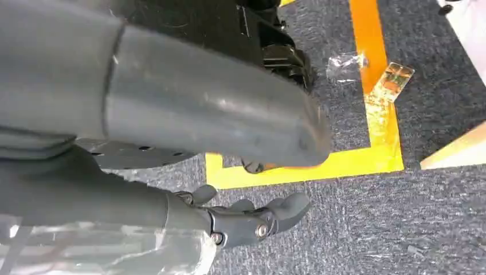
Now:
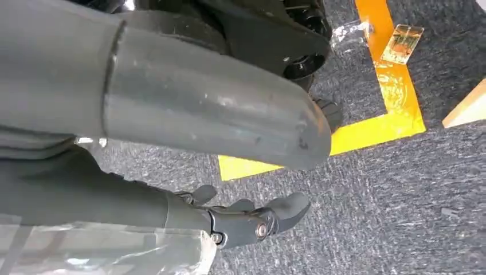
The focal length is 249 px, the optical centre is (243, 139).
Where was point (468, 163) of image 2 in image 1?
[438, 206]
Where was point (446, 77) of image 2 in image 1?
[429, 120]
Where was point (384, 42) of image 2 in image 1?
[376, 77]
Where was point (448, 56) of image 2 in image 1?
[433, 100]
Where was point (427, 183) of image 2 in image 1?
[399, 220]
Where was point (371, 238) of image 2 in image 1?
[340, 264]
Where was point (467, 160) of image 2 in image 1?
[437, 203]
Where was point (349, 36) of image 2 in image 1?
[344, 66]
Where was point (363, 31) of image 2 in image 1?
[358, 63]
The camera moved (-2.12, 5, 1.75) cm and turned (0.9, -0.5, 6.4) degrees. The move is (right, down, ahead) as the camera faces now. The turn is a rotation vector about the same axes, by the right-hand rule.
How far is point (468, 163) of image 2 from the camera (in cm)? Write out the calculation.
Same point in image 1: (438, 206)
Lens distortion: small
Without the rotation = (438, 206) rotated by (-0.9, 0.5, -6.4) degrees = (449, 188)
Disparity in y = 188 - 163 = 25 px
Pixels from centre = 188 - 139 = 49 px
Depth = (focal length · move down - pixels from centre · move ahead) / disparity = (249 · 5 - 49 · 1.75) / 25 = (1245 - 85.75) / 25 = 1159.25 / 25 = 46.4 cm
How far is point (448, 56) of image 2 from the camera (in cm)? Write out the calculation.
Same point in image 1: (433, 100)
Lens distortion: small
Without the rotation = (433, 100) rotated by (-0.9, 0.5, -6.4) degrees = (431, 83)
Disparity in y = 83 - 56 = 27 px
Pixels from centre = 83 - 139 = -56 px
Depth = (focal length · move down - pixels from centre · move ahead) / disparity = (249 · 5 - (-56) · 1.75) / 27 = (1245 - (-98)) / 27 = 1343 / 27 = 49.7 cm
